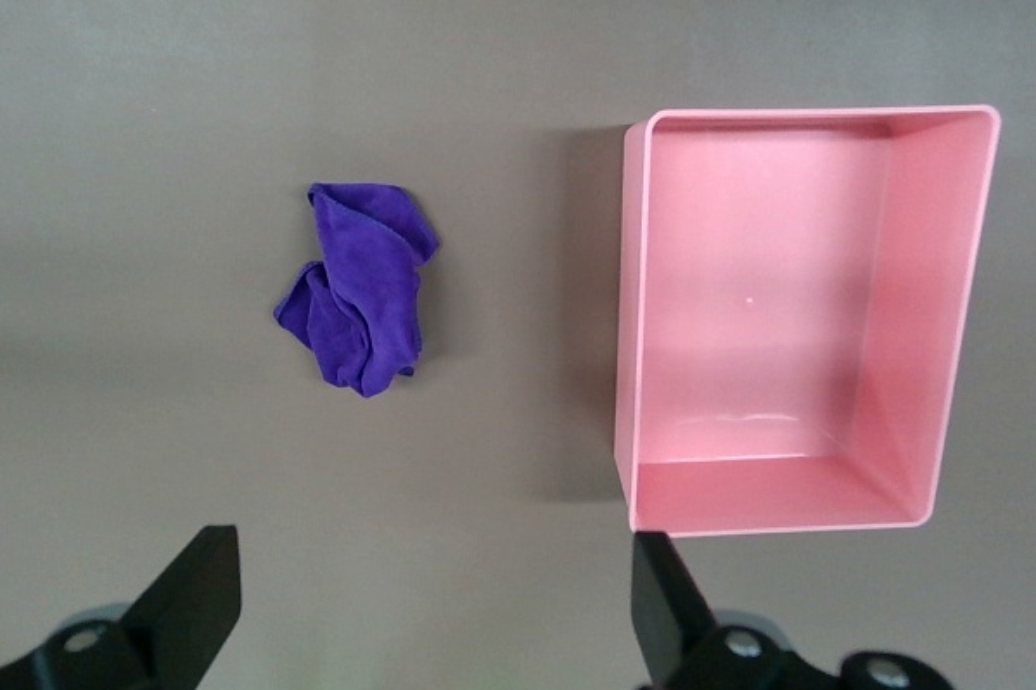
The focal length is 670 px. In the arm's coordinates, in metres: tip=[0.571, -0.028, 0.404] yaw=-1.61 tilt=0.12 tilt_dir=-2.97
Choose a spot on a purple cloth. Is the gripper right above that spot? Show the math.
Purple cloth: pixel (350, 306)
Spot straight below the gripper: (456, 262)
Offset right in the picture ≈ -0.081 m
Offset up in the picture ≈ -0.025 m
Picture right, in the arm's axes = (cos(yaw), sin(yaw)) = (cos(-1.61), sin(-1.61)) = (-0.039, -0.999)
Picture up, in the arm's axes = (-sin(yaw), cos(yaw)) = (0.999, -0.039)
Move = offset right × picture right + offset up × picture up = -0.081 × (-0.039, -0.999) + (-0.025) × (0.999, -0.039) = (-0.022, 0.082) m
Goal = tip + move = (0.571, -0.028) + (-0.022, 0.082) = (0.549, 0.054) m
Length of the move = √((-0.022)² + 0.082²) = 0.085 m
Lined up (within 0.02 m)? 0.085 ≥ 0.02, so no
